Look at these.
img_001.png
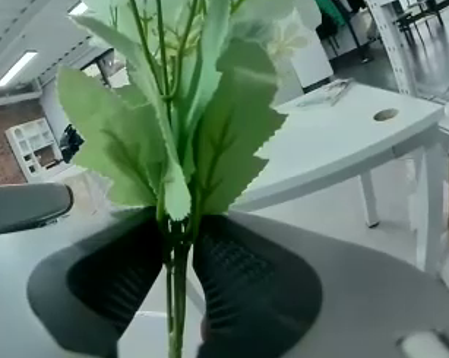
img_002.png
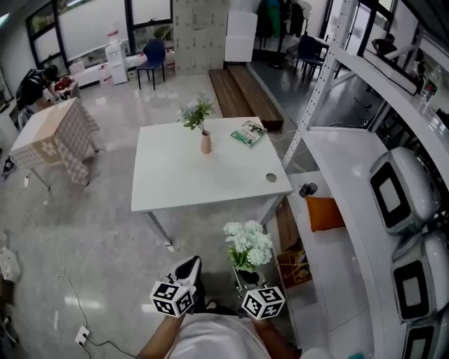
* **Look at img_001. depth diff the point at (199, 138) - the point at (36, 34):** -205.1 cm
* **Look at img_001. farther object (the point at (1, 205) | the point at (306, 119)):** the point at (306, 119)
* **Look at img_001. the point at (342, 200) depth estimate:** 141.6 cm
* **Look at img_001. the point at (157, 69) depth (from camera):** 8.1 cm
